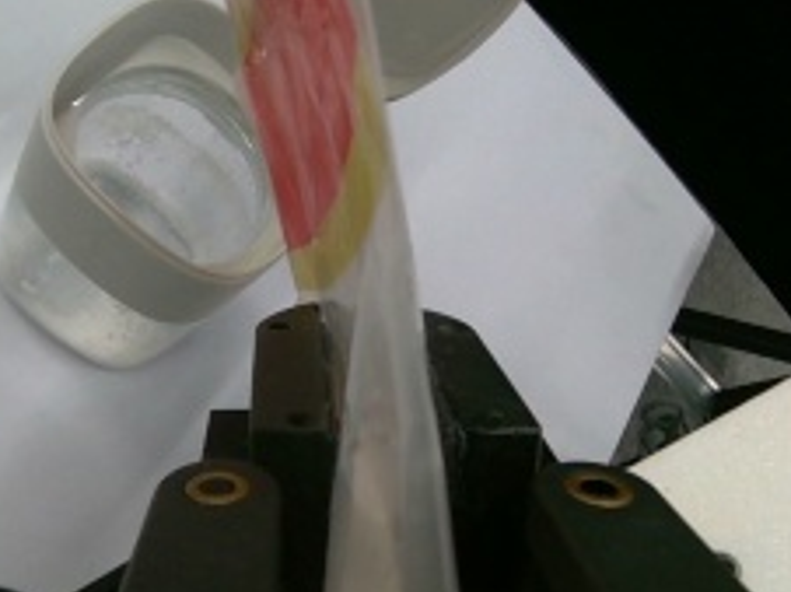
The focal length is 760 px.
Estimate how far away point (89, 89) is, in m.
0.204
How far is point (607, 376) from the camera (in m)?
0.402
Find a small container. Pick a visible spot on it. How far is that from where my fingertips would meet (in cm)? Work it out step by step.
Where the fingertips would meet: at (351, 374), depth ≈ 11.2 cm
Small container: at (141, 232), depth ≈ 18.5 cm
Ahead = object depth − fingertip depth = 18.5 − 11.2 = 7.3 cm
Right of the fingertips ≈ -4.4 cm
Down from the fingertips ≈ -3.3 cm
Total distance = √(ahead² + right² + down²) = √(7.3² + (-4.4)² + (-3.3)²) = 9.1 cm
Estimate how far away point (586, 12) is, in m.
1.276
